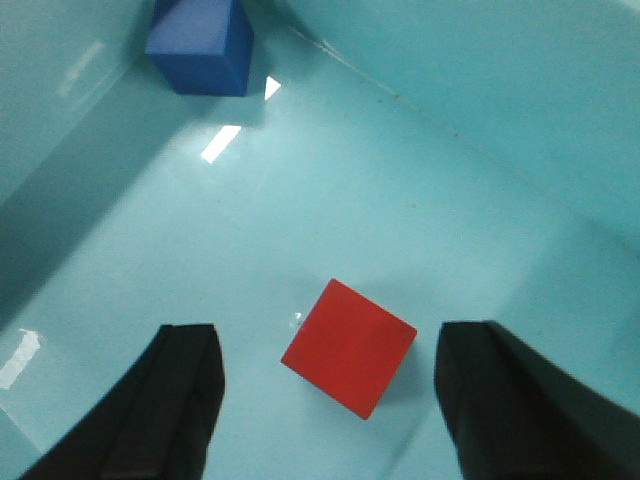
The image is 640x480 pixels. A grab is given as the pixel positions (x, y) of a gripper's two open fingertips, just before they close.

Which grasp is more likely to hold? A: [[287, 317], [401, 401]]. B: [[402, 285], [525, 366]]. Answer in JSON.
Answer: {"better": "A", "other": "slips"}

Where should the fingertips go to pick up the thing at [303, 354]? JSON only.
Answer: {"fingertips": [[289, 307], [414, 388]]}

